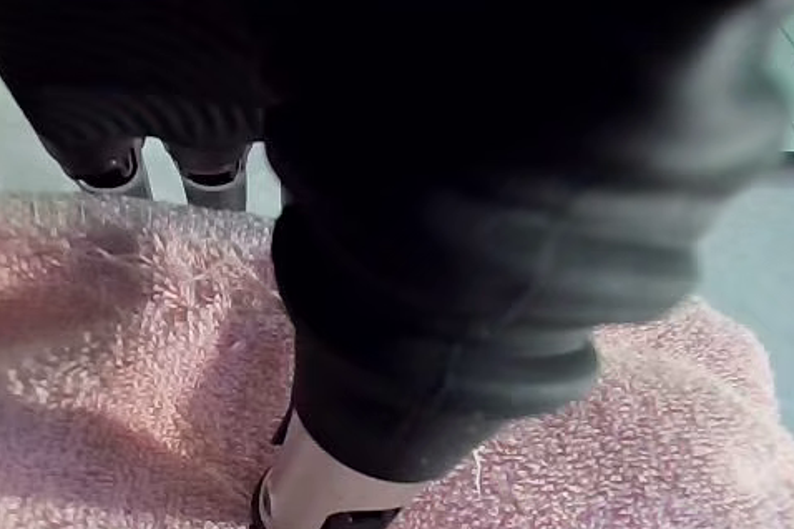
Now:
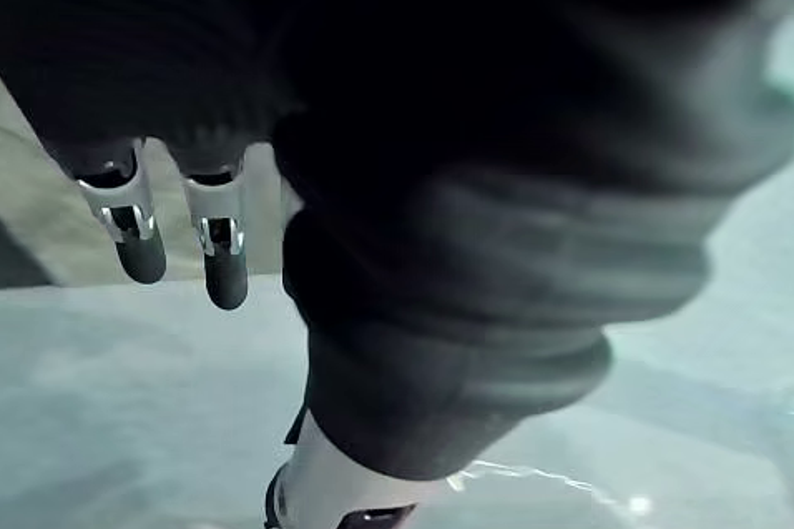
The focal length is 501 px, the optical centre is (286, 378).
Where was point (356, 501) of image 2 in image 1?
on the gripper
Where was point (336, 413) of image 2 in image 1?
on the gripper
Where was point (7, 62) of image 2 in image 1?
on the gripper
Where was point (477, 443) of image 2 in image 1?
on the gripper
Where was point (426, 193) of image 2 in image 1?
on the gripper
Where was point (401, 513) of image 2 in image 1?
on the gripper
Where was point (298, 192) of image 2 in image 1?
on the gripper
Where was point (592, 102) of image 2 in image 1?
on the gripper
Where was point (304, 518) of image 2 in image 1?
on the gripper
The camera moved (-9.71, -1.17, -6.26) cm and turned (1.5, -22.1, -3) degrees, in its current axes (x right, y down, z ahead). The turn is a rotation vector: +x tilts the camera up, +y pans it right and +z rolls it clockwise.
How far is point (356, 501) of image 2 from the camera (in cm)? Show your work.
Same point in image 1: it moves with the camera, so can't triangulate
Estimated depth ≈ 9.8 cm
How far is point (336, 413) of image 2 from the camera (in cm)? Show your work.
Same point in image 1: it moves with the camera, so can't triangulate
Estimated depth ≈ 8.1 cm
